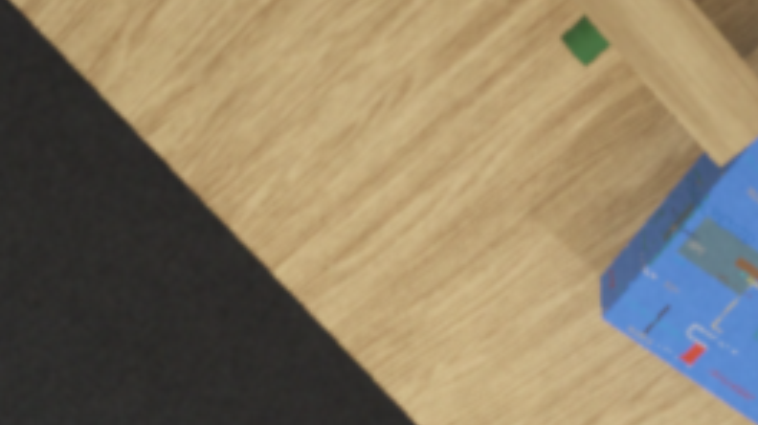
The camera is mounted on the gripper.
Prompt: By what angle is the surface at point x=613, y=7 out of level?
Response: Roughly 0°

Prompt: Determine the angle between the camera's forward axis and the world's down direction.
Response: Roughly 23°

